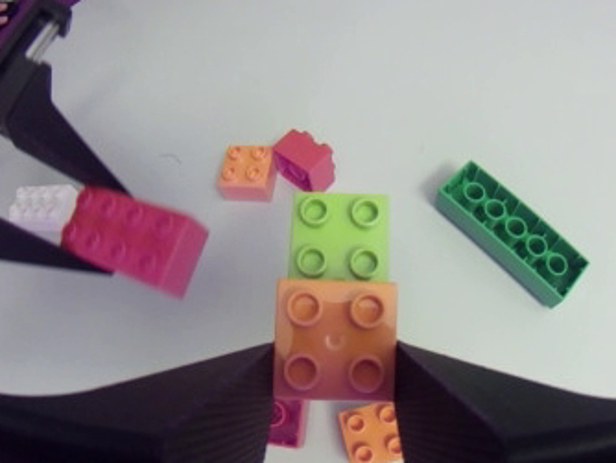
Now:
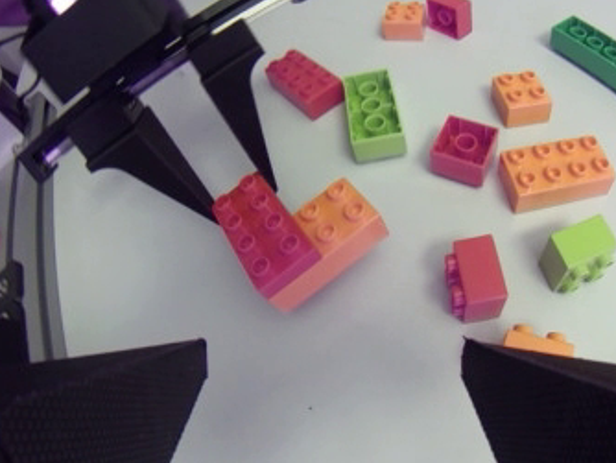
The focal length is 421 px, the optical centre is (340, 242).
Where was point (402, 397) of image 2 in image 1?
out of view
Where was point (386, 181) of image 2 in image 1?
hidden
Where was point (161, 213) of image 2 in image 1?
hidden
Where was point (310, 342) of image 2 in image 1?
out of view
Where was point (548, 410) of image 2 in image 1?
on the gripper
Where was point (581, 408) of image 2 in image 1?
on the gripper
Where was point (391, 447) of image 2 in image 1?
out of view
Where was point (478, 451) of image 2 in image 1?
out of view
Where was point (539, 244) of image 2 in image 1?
out of view
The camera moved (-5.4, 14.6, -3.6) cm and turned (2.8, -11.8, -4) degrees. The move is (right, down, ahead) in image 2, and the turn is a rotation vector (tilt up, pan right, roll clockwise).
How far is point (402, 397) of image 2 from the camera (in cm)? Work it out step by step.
In image 1: out of view, so can't triangulate
Estimated depth ~ 19.0 cm
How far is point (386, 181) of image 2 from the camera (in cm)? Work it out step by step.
In image 1: hidden, so can't triangulate
Estimated depth ~ 24.9 cm
